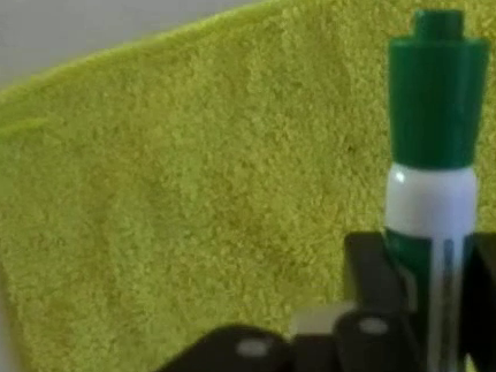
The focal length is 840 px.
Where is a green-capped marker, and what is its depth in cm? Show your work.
Position in the image: (436, 60)
Edge pixels: (386, 202), (475, 209)
Size in pixels = sqrt((475 - 386)^2 + (209 - 202)^2) = 89 px
True size: about 1.7 cm
Distance from the camera = focal length * true size / size in pixels = 840 * 1.7 / 89 = 16.0 cm
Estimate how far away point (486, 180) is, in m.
0.249
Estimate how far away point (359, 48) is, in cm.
25.5
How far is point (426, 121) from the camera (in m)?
0.157
